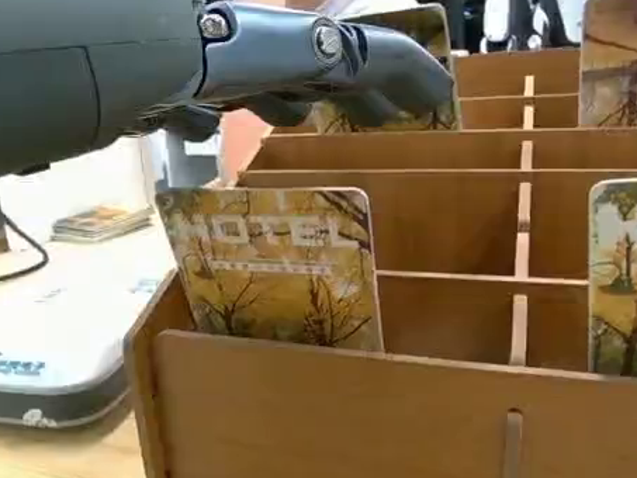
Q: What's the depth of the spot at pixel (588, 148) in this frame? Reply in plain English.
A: It's about 193 millimeters away.
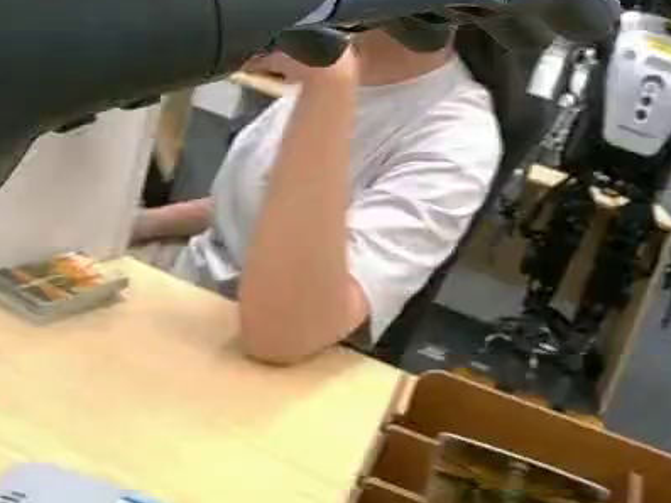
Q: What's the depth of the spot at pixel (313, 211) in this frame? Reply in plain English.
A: It's about 527 millimeters away.
